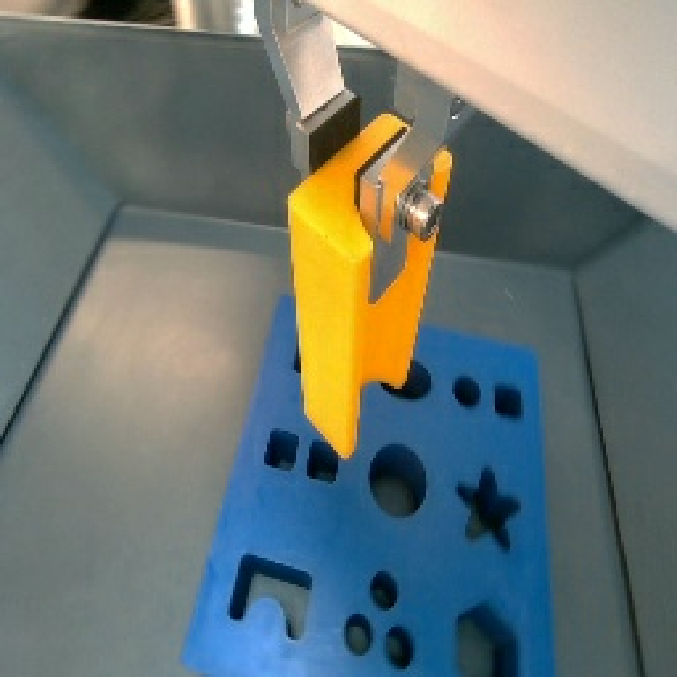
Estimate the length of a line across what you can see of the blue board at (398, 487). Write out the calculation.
Actual size ≈ 23.3 cm
Edge pixels: (228, 487), (543, 487)
Size in the image = 543 - 228 = 315 px
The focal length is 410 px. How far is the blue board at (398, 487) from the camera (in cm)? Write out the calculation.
Distance from the camera = focal length × actual size / size in the image = 410 × 23.3 / 315 = 30.3 cm
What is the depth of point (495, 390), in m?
0.344
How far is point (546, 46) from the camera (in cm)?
6.2
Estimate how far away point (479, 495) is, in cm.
32.8
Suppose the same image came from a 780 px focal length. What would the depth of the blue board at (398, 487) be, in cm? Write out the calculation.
Distance from the camera = focal length × actual size / size in the image = 780 × 23.3 / 315 = 57.7 cm
